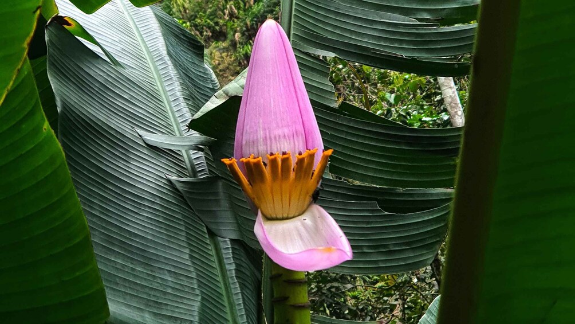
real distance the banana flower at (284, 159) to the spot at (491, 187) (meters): 0.189
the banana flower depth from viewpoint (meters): 0.555
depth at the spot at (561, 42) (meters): 0.490
